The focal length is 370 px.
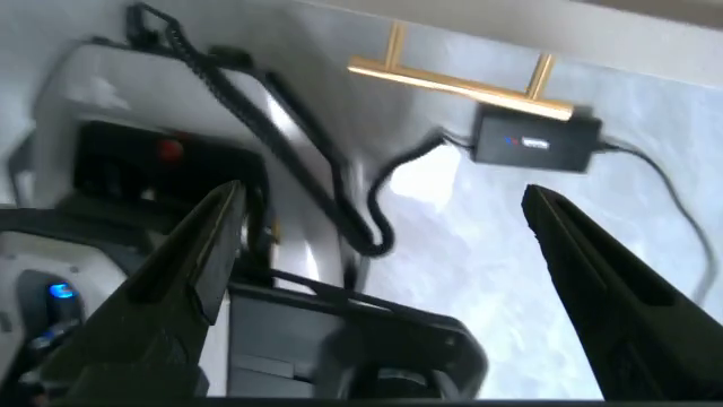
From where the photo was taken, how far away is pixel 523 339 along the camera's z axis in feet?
3.15

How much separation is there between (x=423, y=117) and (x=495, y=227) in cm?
29.7

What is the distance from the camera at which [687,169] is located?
2.307ft

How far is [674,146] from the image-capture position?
0.69 m

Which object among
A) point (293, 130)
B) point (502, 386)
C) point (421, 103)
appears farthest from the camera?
point (502, 386)

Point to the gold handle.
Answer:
[458, 81]

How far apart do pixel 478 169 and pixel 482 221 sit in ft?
0.40

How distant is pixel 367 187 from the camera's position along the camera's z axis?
0.81 metres

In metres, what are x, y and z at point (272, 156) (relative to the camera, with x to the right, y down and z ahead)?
(-0.128, -0.069, 0.542)

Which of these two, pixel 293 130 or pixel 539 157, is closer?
pixel 293 130

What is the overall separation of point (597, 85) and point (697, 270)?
0.48m

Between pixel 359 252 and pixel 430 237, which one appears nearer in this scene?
pixel 359 252

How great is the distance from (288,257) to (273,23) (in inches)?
16.80

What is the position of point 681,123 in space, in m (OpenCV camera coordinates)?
(0.588, -0.147, 0.673)

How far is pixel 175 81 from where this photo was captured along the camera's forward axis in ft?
1.70

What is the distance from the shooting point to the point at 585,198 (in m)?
0.75

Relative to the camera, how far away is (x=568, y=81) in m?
0.67

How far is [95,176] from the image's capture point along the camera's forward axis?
60.9 centimetres
